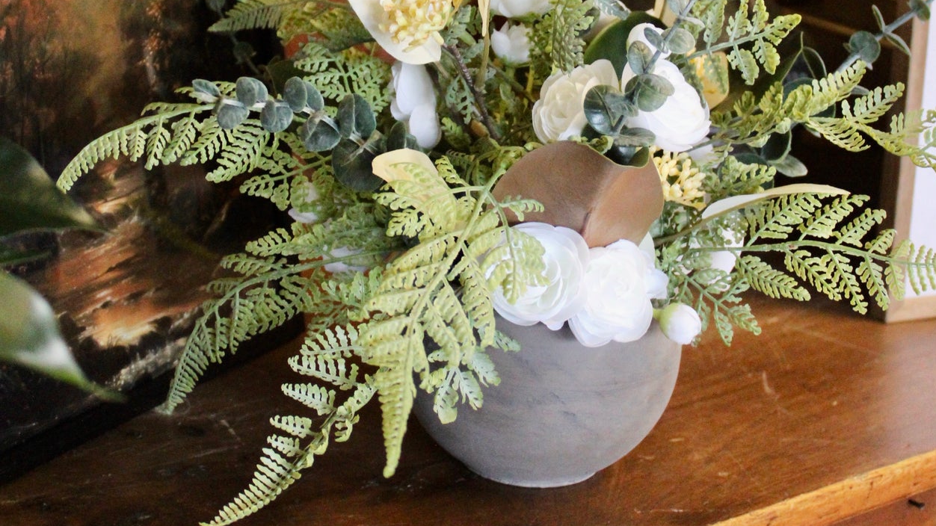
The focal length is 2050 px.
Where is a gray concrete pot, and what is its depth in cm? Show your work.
Pixel: (559, 406)
Opposite edges: (441, 446), (676, 367)
Apparent size = √((676 - 441)² + (446 - 367)²) = 248 px
Physical size ≈ 14.6 cm
Depth = focal length · physical size / apparent size = 2050 · 14.6 / 248 = 120.7 cm
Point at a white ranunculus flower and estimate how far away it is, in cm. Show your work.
Pixel: (674, 110)
Opposite edges: (635, 26), (690, 149)
Apparent size = √((690 - 635)² + (149 - 26)²) = 135 px
Physical size ≈ 7.5 cm
Depth = focal length · physical size / apparent size = 2050 · 7.5 / 135 = 113.9 cm
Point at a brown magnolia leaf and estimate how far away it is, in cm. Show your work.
Pixel: (585, 192)
Opposite edges: (505, 172), (661, 211)
Apparent size = √((661 - 505)² + (211 - 172)²) = 161 px
Physical size ≈ 8.9 cm
Depth = focal length · physical size / apparent size = 2050 · 8.9 / 161 = 113.3 cm
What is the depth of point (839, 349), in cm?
151.0
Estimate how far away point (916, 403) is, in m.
1.431
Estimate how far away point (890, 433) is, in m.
1.385
